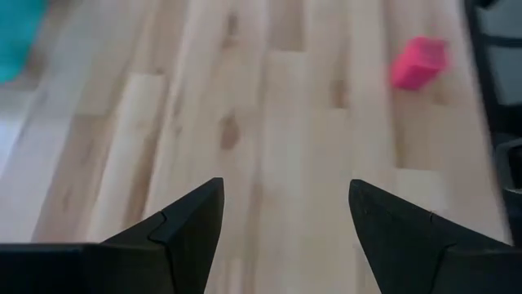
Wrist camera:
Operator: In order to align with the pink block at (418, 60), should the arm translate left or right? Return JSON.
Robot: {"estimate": "right"}
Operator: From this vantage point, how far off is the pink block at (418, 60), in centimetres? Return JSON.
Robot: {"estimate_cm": 23.6}
